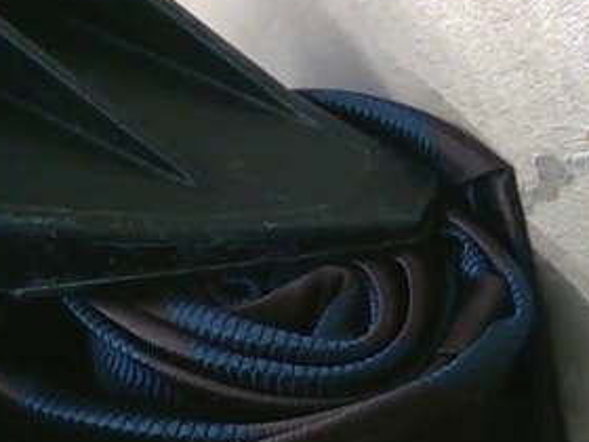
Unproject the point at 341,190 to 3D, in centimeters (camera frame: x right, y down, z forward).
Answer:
(0.7, -0.4, 13.7)

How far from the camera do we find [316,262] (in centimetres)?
13.3

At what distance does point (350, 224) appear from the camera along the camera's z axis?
0.436ft

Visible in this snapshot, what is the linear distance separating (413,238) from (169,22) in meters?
0.052

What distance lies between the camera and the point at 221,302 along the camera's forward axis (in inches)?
5.46

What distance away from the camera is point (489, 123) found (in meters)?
0.138

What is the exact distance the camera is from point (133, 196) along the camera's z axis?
13.1 centimetres

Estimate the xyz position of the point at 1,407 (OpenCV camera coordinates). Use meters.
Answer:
(-0.042, 0.027, 0.130)

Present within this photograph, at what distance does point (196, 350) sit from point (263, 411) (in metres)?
0.013

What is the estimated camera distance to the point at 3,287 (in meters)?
0.121

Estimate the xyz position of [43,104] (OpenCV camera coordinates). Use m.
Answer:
(-0.038, -0.017, 0.138)

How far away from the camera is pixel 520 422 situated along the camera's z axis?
0.456ft

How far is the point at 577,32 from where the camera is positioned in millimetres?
117

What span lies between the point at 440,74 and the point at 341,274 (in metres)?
0.036

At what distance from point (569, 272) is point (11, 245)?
0.252ft

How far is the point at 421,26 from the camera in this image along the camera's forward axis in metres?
0.149

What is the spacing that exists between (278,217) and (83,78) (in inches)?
1.61

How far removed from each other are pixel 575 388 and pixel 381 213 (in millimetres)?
39
